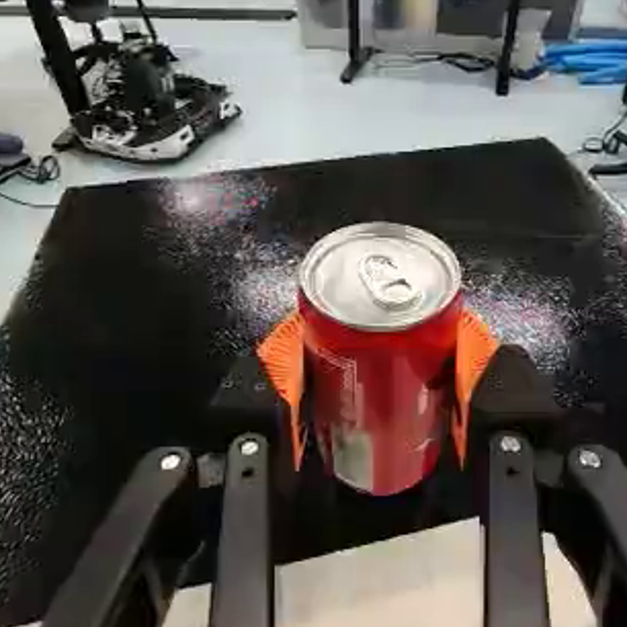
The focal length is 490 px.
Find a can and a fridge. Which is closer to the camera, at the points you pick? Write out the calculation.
Can: pixel (386, 421), depth: about 17.3 cm
Fridge: pixel (93, 451), depth: about 24.0 cm
Comparison: 17.3 < 24.0
Answer: can
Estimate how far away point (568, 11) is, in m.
2.865
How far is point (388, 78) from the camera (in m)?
2.803
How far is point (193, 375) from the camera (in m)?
0.275
